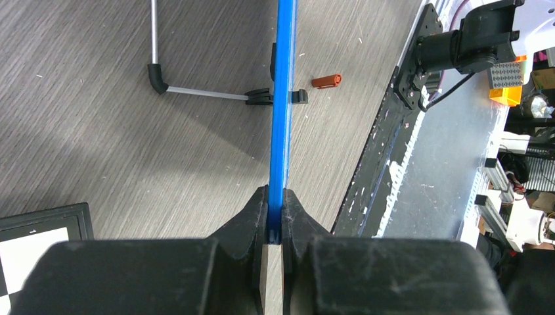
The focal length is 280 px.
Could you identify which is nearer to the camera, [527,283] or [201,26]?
[201,26]

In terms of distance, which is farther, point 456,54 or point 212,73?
point 456,54

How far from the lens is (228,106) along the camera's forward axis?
0.298m

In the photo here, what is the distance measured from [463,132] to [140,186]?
72.1 cm

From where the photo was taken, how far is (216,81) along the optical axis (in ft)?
0.943

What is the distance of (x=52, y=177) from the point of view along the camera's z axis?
212 millimetres

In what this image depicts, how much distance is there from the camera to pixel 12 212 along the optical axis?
0.200 metres

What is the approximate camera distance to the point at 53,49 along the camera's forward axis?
207 millimetres

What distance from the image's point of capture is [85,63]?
0.220m

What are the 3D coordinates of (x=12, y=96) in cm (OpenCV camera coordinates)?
(-18.5, -4.2, 19.6)

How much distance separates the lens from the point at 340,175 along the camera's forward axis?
0.417 m

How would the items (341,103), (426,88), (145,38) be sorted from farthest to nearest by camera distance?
(426,88) → (341,103) → (145,38)

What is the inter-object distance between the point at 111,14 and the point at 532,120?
391.8cm

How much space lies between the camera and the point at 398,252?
0.034 metres

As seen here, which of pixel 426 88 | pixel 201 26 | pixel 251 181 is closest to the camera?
pixel 201 26

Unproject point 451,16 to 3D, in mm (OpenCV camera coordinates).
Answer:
(368, -299, 596)

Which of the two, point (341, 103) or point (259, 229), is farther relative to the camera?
point (341, 103)

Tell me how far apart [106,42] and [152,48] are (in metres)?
0.035

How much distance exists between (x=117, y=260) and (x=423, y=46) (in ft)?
1.884

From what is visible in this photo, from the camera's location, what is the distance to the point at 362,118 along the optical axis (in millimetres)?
439

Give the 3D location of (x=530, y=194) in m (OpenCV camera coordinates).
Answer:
(2.569, 0.381, 2.849)

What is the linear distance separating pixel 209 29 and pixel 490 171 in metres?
0.855

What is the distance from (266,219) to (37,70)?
8.50 inches
